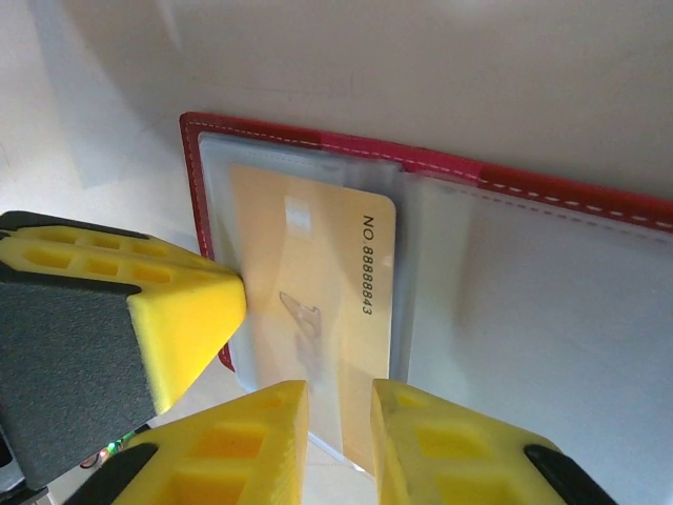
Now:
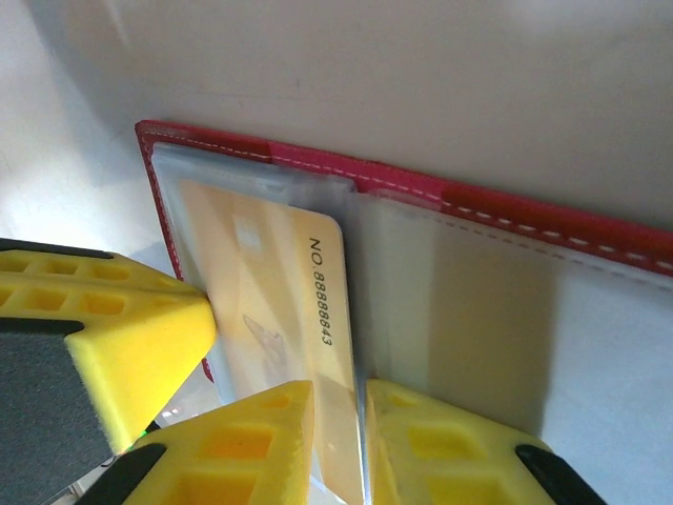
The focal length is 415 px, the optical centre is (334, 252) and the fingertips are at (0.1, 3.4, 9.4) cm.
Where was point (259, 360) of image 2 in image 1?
[290, 334]
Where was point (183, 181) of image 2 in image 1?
[233, 165]
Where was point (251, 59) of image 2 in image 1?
[306, 60]
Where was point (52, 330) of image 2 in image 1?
[115, 291]
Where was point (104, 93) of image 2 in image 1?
[142, 87]
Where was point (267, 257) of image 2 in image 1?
[315, 234]
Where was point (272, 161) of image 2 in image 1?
[322, 148]
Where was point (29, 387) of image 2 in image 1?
[91, 343]
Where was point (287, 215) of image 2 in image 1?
[342, 195]
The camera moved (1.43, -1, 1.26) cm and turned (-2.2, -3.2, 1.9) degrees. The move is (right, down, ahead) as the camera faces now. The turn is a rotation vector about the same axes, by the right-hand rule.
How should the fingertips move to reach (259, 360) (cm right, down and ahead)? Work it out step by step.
In image 1: (290, 334)
Lens distortion: small
Without the rotation = (290, 334) rotated by (2.2, 3.2, -1.9) degrees = (316, 318)
Shift in x = 316 − 259 = 57 px
Pixels from centre = 316 − 334 = -18 px
Depth = (focal length × move right − pixels from centre × move ahead) ÷ shift = (415 × 1.43 − (-18) × 1.26) ÷ 57 = (593.45 − (-22.68)) ÷ 57 = 616.13 ÷ 57 = 10.8 cm
Right of the camera = (x − centre x) × depth ÷ focal length = (259 − 334) × 10.8 ÷ 415 = -2.0 cm
Down from the camera = (y − centre y) × depth ÷ focal length = (360 − 252) × 10.8 ÷ 415 = 2.8 cm
From the fingertips = (right, down, depth) − fingertips = (-2.0, 2.8, 10.8) − (0.1, 3.4, 9.4) = (-2.1, -0.6, 1.4) cm
Between the fingers? maybe
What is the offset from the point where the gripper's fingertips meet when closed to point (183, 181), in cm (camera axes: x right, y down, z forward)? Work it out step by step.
In image 1: (233, 165)
Lens distortion: small
Without the rotation = (233, 165) rotated by (2.2, 3.2, -1.9) degrees = (253, 152)
Shift in x = 253 − 183 = 70 px
Pixels from centre = 253 − 334 = -81 px
Depth = (focal length × move right − pixels from centre × move ahead) ÷ shift = (415 × 1.43 − (-81) × 1.26) ÷ 70 = (593.45 − (-102.06)) ÷ 70 = 695.51 ÷ 70 = 9.9 cm
Right of the camera = (x − centre x) × depth ÷ focal length = (183 − 334) × 9.9 ÷ 415 = -3.6 cm
Down from the camera = (y − centre y) × depth ÷ focal length = (181 − 252) × 9.9 ÷ 415 = -1.7 cm
From the fingertips = (right, down, depth) − fingertips = (-3.6, -1.7, 9.9) − (0.1, 3.4, 9.4) = (-3.7, -5.1, 0.5) cm
Between the fingers? no
